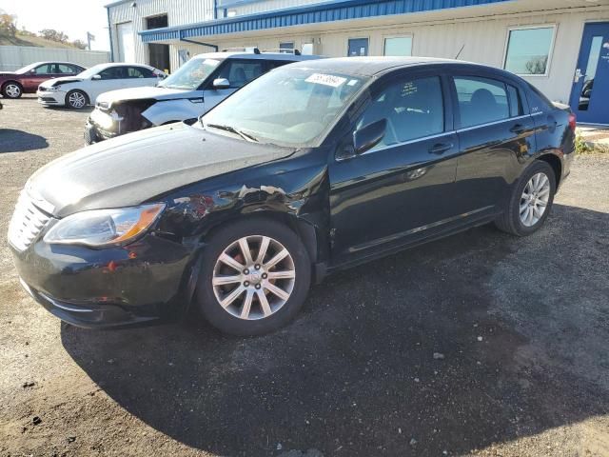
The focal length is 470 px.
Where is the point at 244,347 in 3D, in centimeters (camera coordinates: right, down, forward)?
(-37, 74, 290)

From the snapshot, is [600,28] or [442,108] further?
[600,28]

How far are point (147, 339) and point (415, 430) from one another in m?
1.70

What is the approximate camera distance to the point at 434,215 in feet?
12.3

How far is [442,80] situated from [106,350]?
315cm

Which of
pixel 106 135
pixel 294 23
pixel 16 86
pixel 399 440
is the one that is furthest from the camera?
pixel 16 86

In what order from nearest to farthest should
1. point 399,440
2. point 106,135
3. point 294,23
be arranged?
1. point 399,440
2. point 106,135
3. point 294,23

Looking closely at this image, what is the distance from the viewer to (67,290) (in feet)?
8.23

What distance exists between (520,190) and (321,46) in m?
13.8

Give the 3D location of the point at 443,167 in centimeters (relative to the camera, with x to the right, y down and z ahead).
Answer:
(109, -48, 367)

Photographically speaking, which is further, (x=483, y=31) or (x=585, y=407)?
(x=483, y=31)

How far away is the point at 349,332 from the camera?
308 cm

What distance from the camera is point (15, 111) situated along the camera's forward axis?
14.9 metres

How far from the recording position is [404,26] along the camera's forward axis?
1365 cm

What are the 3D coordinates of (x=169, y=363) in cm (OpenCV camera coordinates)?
(-79, 79, 275)

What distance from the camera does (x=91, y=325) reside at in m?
2.54

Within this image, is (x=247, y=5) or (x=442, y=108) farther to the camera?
(x=247, y=5)

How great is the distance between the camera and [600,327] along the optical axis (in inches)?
126

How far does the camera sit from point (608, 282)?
384cm

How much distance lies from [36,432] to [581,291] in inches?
148

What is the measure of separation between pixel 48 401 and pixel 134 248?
906mm

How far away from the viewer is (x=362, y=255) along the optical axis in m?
3.38

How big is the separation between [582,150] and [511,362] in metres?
7.41
